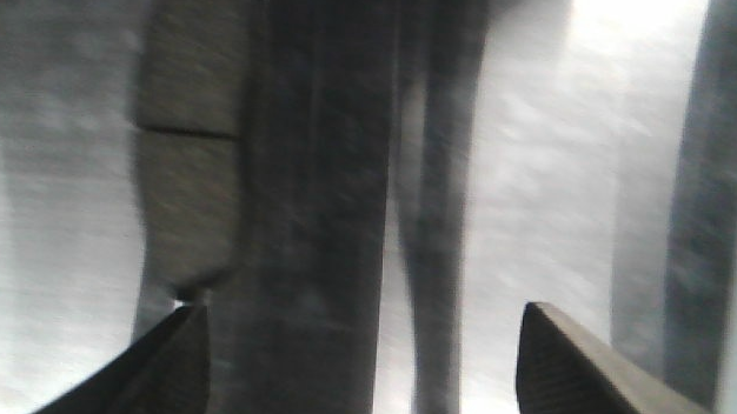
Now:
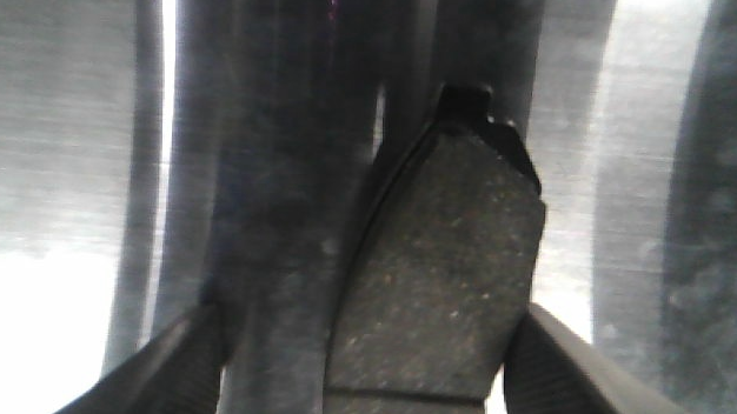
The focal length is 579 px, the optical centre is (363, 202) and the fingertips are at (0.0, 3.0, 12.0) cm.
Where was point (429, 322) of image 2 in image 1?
[185, 75]
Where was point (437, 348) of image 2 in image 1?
[193, 94]
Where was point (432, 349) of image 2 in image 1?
[191, 95]
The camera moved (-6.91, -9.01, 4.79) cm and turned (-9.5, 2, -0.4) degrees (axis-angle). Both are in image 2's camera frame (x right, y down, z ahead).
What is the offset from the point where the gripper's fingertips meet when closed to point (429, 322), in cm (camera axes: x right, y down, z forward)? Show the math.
Match in image 1: (185, 75)
Lens distortion: small
Without the rotation = (185, 75) rotated by (9.5, -2, 0.4) degrees = (154, -34)
Shift in y = -34 - 322 = -356 px
Pixels from centre = -34 - 202 = -236 px
Depth = (focal length * move down - pixels from centre * move ahead) / shift = (579 * (-9.01) - (-236) * 4.79) / (-356) = (-5216.79 - (-1130.44)) / (-356) = -4086.35 / (-356) = 11.5 cm
Right of the camera = (x - centre x) * depth / focal length = (429 - 363) * 11.5 / 579 = 1.3 cm
Down from the camera = (y - centre y) * depth / focal length = (322 - 202) * 11.5 / 579 = 2.4 cm
Offset = (right, down, depth) - fingertips = (1.3, 2.4, 11.5) - (0.0, 3.0, 12.0) = (1.3, -0.6, -0.5) cm
Between the fingers? yes
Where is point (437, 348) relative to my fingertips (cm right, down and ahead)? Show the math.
Match in image 1: (193, 94)
Lens distortion: small
Without the rotation = (193, 94) rotated by (9.5, -2, 0.4) degrees = (163, -13)
Shift in y = -13 - 348 = -361 px
Pixels from centre = -13 - 202 = -215 px
Depth = (focal length * move down - pixels from centre * move ahead) / shift = (579 * (-9.01) - (-215) * 4.79) / (-361) = (-5216.79 - (-1029.85)) / (-361) = -4186.94 / (-361) = 11.6 cm
Right of the camera = (x - centre x) * depth / focal length = (437 - 363) * 11.6 / 579 = 1.5 cm
Down from the camera = (y - centre y) * depth / focal length = (348 - 202) * 11.6 / 579 = 2.9 cm
Offset = (right, down, depth) - fingertips = (1.5, 2.9, 11.6) - (0.0, 3.0, 12.0) = (1.5, -0.1, -0.4) cm
Between the fingers? yes
